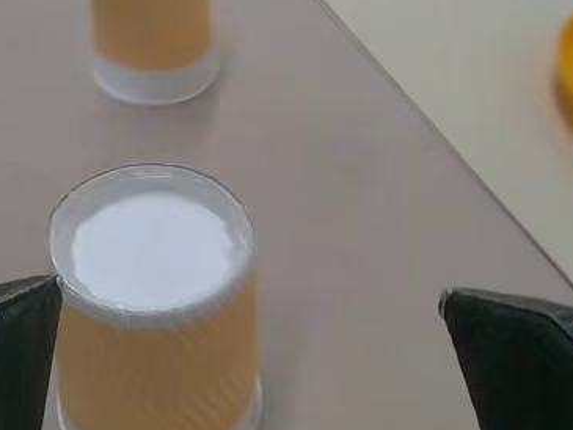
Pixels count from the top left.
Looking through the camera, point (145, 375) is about 15.6 cm away.
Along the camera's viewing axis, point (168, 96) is 33.4 cm out.
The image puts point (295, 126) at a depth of 33.9 cm.
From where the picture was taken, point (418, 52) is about 40.7 cm away.
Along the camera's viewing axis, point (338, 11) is 43.6 cm out.
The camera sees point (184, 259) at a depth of 15.7 cm.
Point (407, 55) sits 40.2 cm from the camera.
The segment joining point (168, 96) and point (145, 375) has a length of 20.9 cm.
